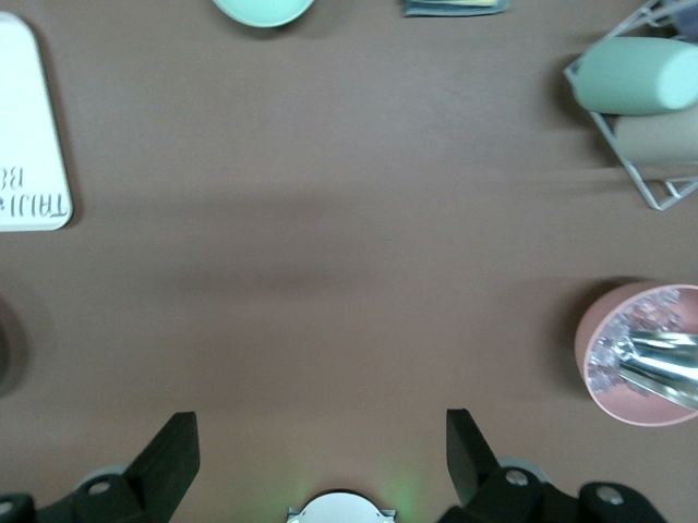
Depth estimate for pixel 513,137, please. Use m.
From the lens, pixel 513,137 is about 0.542 m away.
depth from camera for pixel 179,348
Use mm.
Pixel 179,348 sits 633 mm from the camera.
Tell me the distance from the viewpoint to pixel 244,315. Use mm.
Seen from the camera, pixel 244,315 lies at a depth of 616 mm.
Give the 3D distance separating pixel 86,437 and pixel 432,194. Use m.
Pixel 86,437 and pixel 432,194 sit about 0.668 m from each other.
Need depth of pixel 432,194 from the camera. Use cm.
The camera is separated from pixel 432,194 by 56.4 cm.
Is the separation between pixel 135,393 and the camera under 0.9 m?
Yep
